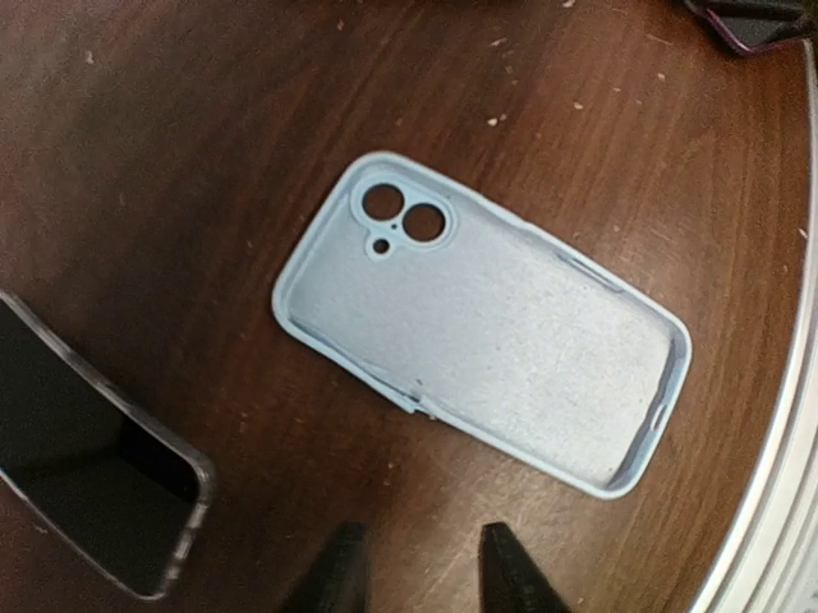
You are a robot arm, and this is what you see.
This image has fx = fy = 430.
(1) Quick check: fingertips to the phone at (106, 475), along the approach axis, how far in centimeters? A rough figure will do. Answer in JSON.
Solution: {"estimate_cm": 3}
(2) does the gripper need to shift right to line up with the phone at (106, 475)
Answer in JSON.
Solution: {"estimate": false}
